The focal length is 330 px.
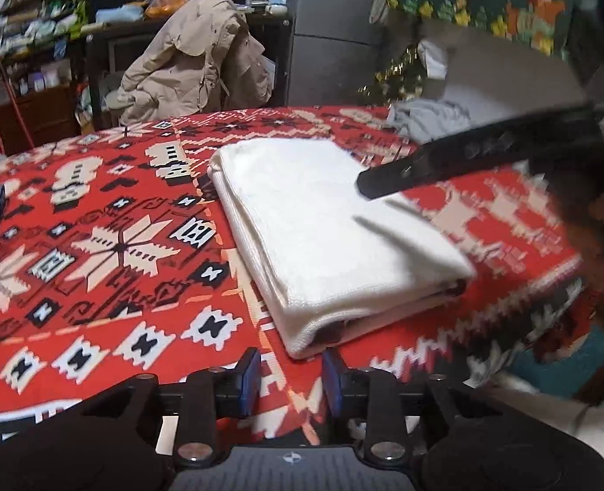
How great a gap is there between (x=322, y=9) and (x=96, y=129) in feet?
4.070

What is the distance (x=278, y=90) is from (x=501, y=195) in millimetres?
1436

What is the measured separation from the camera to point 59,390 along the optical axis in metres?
0.133

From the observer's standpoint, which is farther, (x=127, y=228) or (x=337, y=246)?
(x=127, y=228)

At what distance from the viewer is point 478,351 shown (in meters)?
0.191

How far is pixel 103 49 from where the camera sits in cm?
127.0

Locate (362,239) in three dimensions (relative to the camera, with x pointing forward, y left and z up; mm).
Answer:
(207, -38, 4)

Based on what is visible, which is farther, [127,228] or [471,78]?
[471,78]

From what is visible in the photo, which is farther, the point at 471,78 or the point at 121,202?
the point at 471,78

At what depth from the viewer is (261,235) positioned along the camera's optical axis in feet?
0.643

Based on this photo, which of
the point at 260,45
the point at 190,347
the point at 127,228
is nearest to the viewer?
the point at 190,347

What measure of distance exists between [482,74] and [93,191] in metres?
1.428

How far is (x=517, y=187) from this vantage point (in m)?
0.447

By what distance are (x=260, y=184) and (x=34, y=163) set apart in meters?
0.402

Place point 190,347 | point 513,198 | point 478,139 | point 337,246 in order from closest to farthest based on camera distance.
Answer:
1. point 478,139
2. point 190,347
3. point 337,246
4. point 513,198

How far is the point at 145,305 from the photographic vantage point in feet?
0.636

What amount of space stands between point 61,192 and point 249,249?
0.265 m

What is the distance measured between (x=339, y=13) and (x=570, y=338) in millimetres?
1625

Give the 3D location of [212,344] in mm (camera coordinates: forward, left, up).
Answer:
(177, 52, -57)

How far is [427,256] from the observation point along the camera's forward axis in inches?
8.16

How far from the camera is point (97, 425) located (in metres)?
0.055

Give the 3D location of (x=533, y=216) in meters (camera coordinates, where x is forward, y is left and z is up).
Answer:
(0.372, -0.322, 0.049)

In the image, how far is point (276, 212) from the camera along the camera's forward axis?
0.217m
